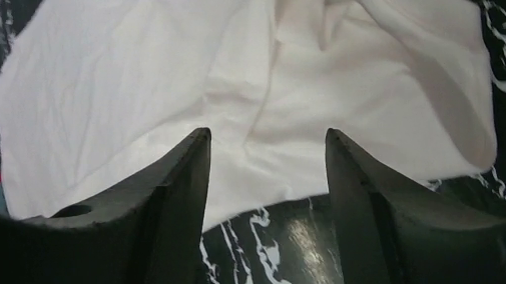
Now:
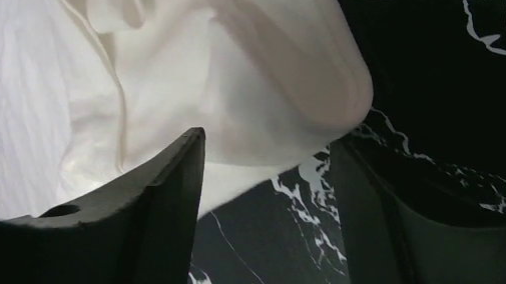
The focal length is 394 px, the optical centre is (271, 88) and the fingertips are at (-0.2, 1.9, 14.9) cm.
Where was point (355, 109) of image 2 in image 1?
[481, 159]
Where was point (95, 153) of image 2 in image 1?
[223, 124]
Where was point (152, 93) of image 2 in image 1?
[302, 97]
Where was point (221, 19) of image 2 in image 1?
[415, 75]
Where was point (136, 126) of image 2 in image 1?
[271, 115]
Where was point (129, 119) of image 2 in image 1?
[266, 107]
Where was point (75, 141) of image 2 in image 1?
[208, 109]
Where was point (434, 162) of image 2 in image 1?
out of view
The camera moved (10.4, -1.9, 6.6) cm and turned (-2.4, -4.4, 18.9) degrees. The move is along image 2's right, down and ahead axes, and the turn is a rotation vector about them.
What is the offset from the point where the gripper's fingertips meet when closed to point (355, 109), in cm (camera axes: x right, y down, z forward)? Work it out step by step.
Match in image 1: (481, 159)
Lens distortion: small
Corrected for the turn = (481, 159) rotated by (2.4, 4.4, -18.9) degrees = (530, 65)
Shift in x = 530 − 355 = 175 px
Pixels from centre = 530 − 271 = 259 px
Depth = (focal length × move right − pixels from centre × move ahead) ÷ shift = (394 × 10.4 − 259 × 6.6) ÷ 175 = (4097.6 − 1709.4) ÷ 175 = 2388.2 ÷ 175 = 13.6 cm
Right of the camera = (x − centre x) × depth ÷ focal length = (355 − 271) × 13.6 ÷ 394 = 2.9 cm
Down from the camera = (y − centre y) × depth ÷ focal length = (109 − 88) × 13.6 ÷ 394 = 0.7 cm
From the fingertips = (right, down, depth) − fingertips = (2.9, 0.7, 13.6) − (-0.2, 1.9, 14.9) = (3.1, -1.2, -1.3) cm
Is that point where the fingertips would close? maybe
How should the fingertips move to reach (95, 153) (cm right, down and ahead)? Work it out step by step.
Match in image 1: (223, 124)
Lens distortion: small
Corrected for the turn = (223, 124) rotated by (2.4, 4.4, -18.9) degrees = (264, 116)
Shift in x = 264 − 95 = 169 px
Pixels from centre = 264 − 271 = -7 px
Depth = (focal length × move right − pixels from centre × move ahead) ÷ shift = (394 × 10.4 − (-7) × 6.6) ÷ 169 = (4097.6 − (-46.2)) ÷ 169 = 4143.8 ÷ 169 = 24.5 cm
Right of the camera = (x − centre x) × depth ÷ focal length = (95 − 271) × 24.5 ÷ 394 = -10.9 cm
Down from the camera = (y − centre y) × depth ÷ focal length = (153 − 88) × 24.5 ÷ 394 = 4.0 cm
From the fingertips = (right, down, depth) − fingertips = (-10.9, 4.0, 24.5) − (-0.2, 1.9, 14.9) = (-10.7, 2.1, 9.6) cm
Is that point where the fingertips would close? no
